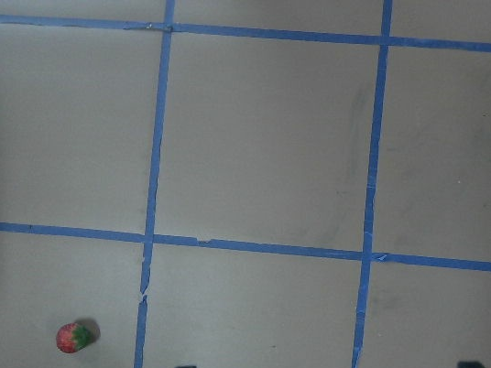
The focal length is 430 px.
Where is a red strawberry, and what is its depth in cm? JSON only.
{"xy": [74, 336], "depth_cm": 45.7}
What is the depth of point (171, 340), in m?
0.478
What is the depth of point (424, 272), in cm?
46.7
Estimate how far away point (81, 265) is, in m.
0.481
